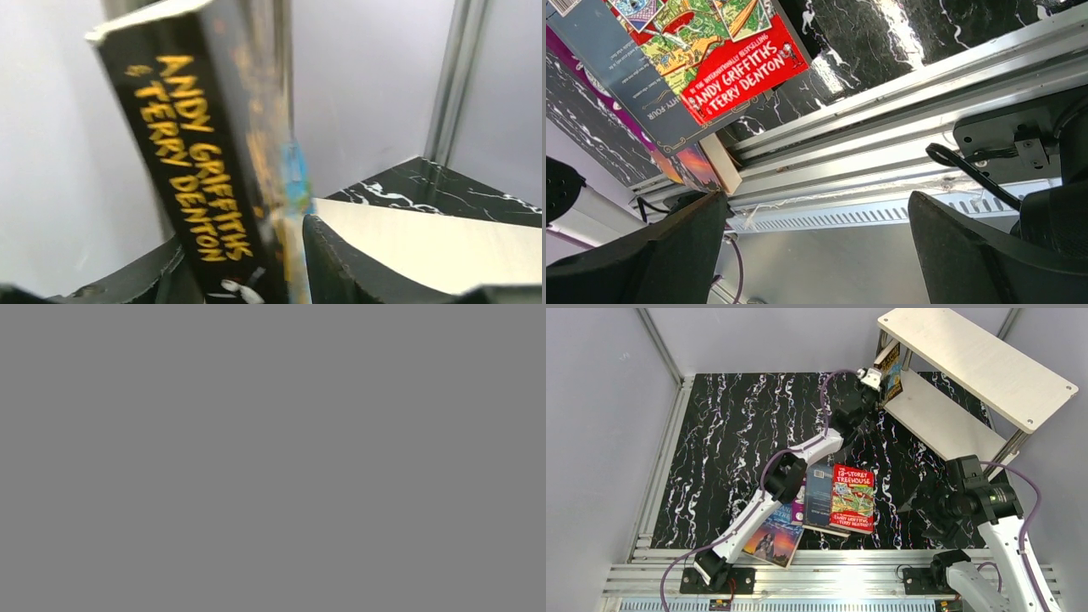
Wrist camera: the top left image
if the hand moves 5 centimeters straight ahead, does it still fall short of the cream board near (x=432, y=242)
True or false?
true
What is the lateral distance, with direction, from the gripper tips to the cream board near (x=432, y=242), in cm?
13.4 centimeters to the right
